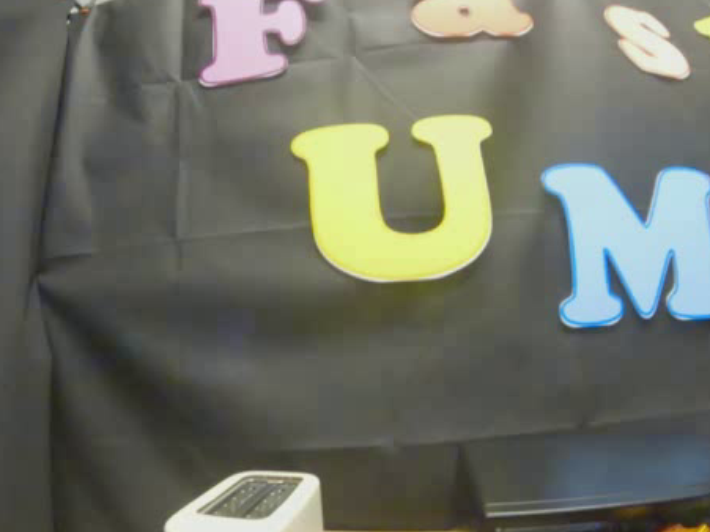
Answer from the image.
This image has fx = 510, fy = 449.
Operator: How distant is the surface at (71,427) from the surface at (361,95)?
1: 92.1 centimetres 2: 645.4 centimetres 3: 337.3 centimetres 4: 176.3 centimetres
Robot: 1
Operator: Say which is nearer to the lens: the surface at (71,427) or the surface at (361,95).
1: the surface at (71,427) 2: the surface at (361,95)
Robot: 1
Operator: distance from camera to the surface at (619,252)?
1: 164.8 centimetres 2: 82.2 centimetres
Robot: 2
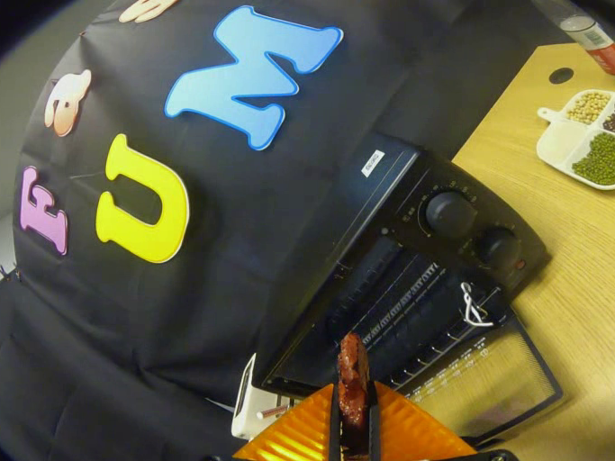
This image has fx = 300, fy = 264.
Operator: How distant is the surface at (239,140) from the surface at (131,341)?
1: 50.7 centimetres 2: 79.2 centimetres
Robot: 2
Operator: Say which is nearer to the lens: the surface at (131,341) or the surface at (239,140).
1: the surface at (239,140) 2: the surface at (131,341)
Robot: 1
Operator: distance from camera to the surface at (538,224)?
1: 24.5 centimetres 2: 52.1 centimetres
Robot: 1
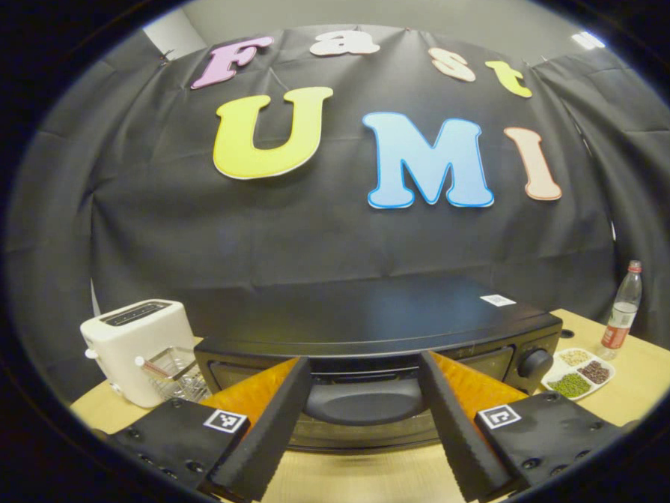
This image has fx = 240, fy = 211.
Operator: How distant is the surface at (368,357) from the surface at (206,186)?
1: 36.2 centimetres 2: 60.6 centimetres
Robot: 2
Operator: Say which is nearer to the lens: the surface at (368,357) or the surface at (398,403).
1: the surface at (398,403) 2: the surface at (368,357)
Robot: 1
Operator: distance from camera to the surface at (189,297)?
1: 32.0 centimetres 2: 55.7 centimetres 3: 18.4 centimetres
Robot: 2
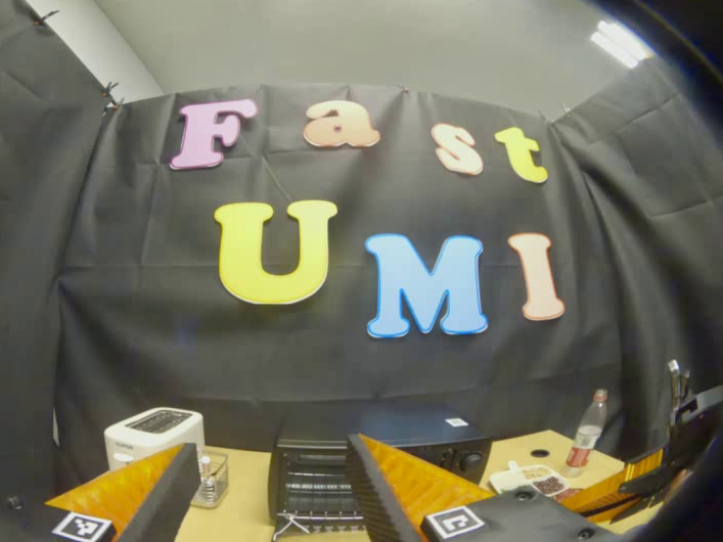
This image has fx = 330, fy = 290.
Operator: How distant is the surface at (286,245) from the surface at (117,108)?
1: 12.2 centimetres 2: 25.3 centimetres 3: 109.2 centimetres 4: 52.5 centimetres
Robot: 3
Operator: distance from camera to the surface at (91,311)?
1: 70.6 centimetres 2: 16.3 centimetres 3: 33.9 centimetres
Robot: 1
